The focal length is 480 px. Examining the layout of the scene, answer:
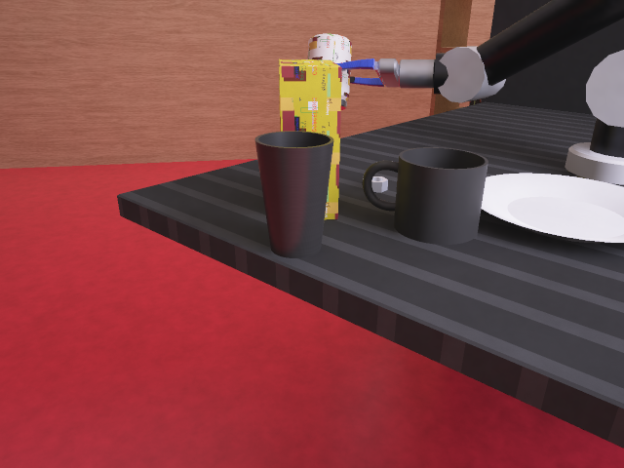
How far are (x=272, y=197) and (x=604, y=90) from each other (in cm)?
49.9

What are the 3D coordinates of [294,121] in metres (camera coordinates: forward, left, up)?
(0.475, 0.017, 0.111)

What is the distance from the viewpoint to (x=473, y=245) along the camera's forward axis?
0.462 metres

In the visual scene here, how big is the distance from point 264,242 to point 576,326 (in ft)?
0.907

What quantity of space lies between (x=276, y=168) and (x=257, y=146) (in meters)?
0.026

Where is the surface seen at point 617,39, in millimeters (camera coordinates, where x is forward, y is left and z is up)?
(1105, -729, 465)

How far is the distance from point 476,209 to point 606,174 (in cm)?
30.8

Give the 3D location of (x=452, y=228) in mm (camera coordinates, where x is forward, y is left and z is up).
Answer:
(456, -136, 5)

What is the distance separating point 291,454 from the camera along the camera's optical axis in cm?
127.1

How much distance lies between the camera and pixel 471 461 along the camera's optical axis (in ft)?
4.062

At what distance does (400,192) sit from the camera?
47.6cm

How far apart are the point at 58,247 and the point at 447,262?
2439mm

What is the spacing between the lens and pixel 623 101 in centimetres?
60.9

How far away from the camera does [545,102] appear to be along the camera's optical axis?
1253 mm

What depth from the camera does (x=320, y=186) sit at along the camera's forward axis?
16.17 inches

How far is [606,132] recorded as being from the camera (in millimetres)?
648

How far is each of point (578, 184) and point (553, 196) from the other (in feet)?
0.139

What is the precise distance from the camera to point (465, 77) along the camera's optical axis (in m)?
0.870
